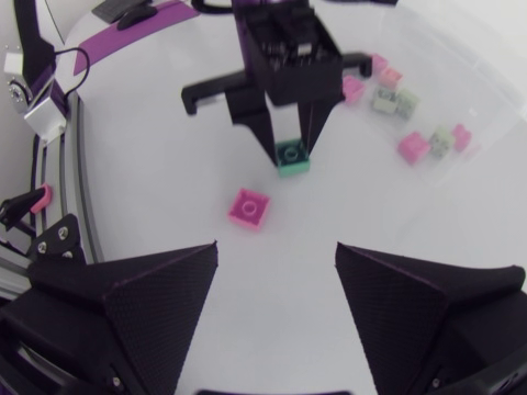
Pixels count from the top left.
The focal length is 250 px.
Operator: Compared with 5 cm, is the pinched green brick at (291, 153) wider? (Y/N)
Robot: N.
Operator: Given the location of the pinched green brick at (291, 153), what camera-frame translation (left/right, up/down, forward/back) would bring the pink brick at (249, 207) to it?
Robot: Right 4.1 cm, up 5.4 cm, forward 1.3 cm.
